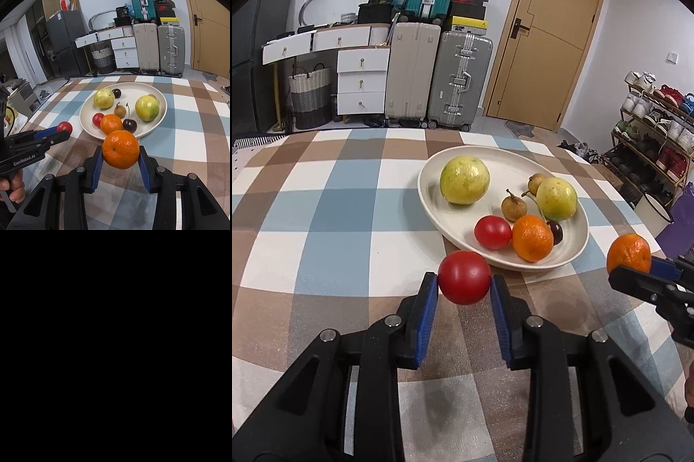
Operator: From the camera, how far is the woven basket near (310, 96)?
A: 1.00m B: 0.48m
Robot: A
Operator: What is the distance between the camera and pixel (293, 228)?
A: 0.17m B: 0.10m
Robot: A
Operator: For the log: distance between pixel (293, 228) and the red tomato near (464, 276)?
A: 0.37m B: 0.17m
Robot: B
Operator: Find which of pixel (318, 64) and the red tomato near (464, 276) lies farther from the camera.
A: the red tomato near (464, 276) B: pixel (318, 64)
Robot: B
